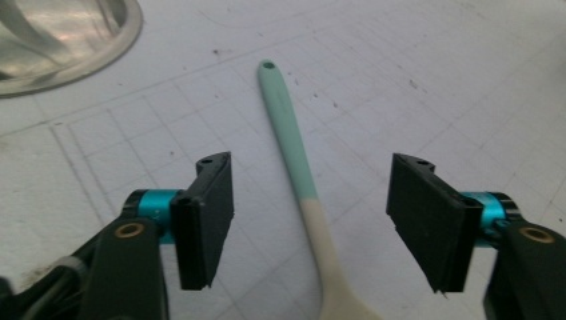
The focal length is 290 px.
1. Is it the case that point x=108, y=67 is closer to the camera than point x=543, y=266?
no
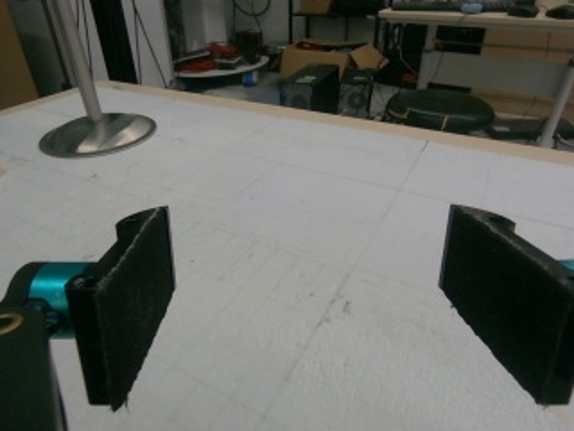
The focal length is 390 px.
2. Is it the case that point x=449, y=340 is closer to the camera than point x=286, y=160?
yes
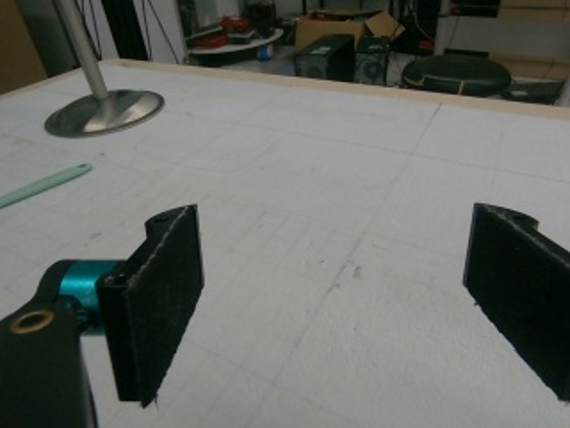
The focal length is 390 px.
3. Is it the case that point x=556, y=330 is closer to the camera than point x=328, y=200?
yes
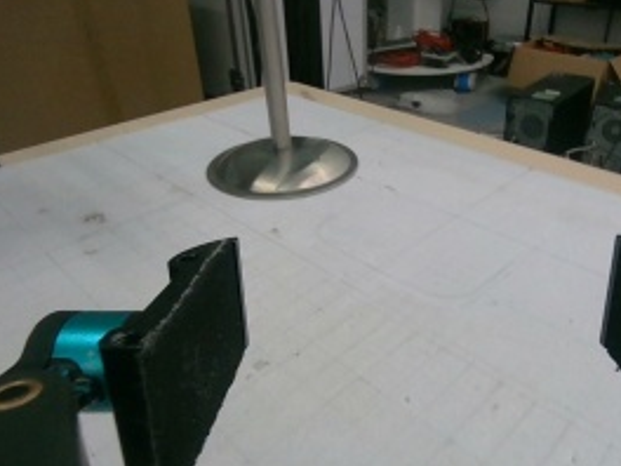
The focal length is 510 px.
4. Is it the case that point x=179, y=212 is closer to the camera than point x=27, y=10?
yes
